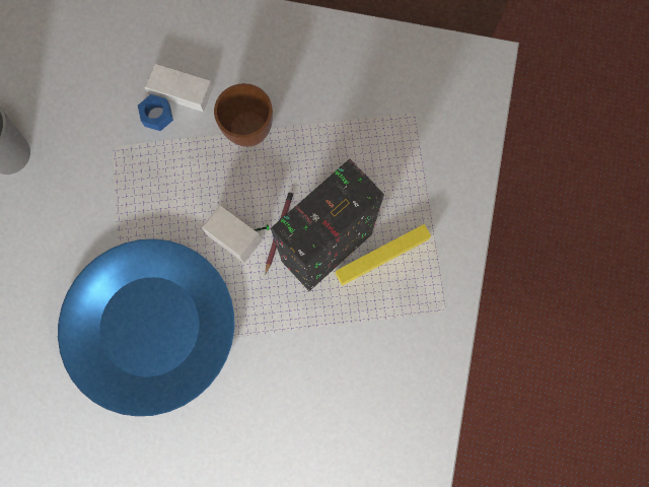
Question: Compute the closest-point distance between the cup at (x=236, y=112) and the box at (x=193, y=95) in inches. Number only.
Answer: 1.2

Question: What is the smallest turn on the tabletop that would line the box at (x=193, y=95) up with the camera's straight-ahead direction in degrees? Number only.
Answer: 72

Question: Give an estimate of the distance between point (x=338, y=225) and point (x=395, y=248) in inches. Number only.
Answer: 6.9

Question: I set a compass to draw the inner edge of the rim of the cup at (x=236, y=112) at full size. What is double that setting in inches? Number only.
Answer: 2.5

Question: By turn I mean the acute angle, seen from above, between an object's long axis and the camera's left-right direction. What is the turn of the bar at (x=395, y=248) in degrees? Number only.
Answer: 28

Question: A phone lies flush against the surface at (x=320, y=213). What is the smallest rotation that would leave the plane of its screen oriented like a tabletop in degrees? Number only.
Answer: 0

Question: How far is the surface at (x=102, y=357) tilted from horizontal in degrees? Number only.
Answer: 19

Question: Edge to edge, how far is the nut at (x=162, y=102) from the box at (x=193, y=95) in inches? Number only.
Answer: 0.2

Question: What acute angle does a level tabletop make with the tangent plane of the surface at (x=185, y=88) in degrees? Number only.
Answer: 0

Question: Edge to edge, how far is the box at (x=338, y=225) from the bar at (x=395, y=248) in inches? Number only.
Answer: 0.2

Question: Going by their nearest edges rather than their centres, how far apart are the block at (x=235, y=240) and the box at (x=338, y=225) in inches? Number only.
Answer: 1.4

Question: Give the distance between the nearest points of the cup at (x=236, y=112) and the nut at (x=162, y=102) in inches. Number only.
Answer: 2.7

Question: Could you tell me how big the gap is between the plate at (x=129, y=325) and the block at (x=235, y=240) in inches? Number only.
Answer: 1.0

